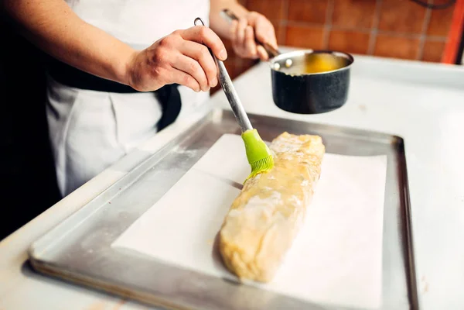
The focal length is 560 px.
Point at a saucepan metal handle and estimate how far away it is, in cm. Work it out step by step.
Position in the image: (265, 46)
Opposite edges: (222, 10), (278, 55)
Size in pixels = √((278 - 222)² + (55 - 10)²) = 72 px
Actual size ≈ 13.3 cm
Depth = focal length × actual size / size in pixels = 560 × 13.3 / 72 = 103.4 cm
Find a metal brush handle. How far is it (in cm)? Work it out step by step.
Position in the image: (230, 91)
Opposite edges: (197, 17), (247, 129)
Size in pixels = √((247 - 197)² + (129 - 17)²) = 123 px
Actual size ≈ 17.3 cm
Depth = focal length × actual size / size in pixels = 560 × 17.3 / 123 = 78.8 cm
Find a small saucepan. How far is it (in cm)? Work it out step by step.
Position in the image: (306, 77)
Opposite edges: (221, 14), (346, 96)
Size in pixels = √((346 - 221)² + (96 - 14)²) = 149 px
Actual size ≈ 23.7 cm
Depth = focal length × actual size / size in pixels = 560 × 23.7 / 149 = 89.1 cm
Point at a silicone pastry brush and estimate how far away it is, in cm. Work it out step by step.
Position in the image: (243, 120)
Opposite edges: (198, 18), (264, 171)
Size in pixels = √((264 - 198)² + (171 - 18)²) = 167 px
Actual size ≈ 23.4 cm
Depth = focal length × actual size / size in pixels = 560 × 23.4 / 167 = 78.5 cm
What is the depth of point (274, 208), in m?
0.708
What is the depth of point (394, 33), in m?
1.336
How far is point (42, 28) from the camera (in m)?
0.809
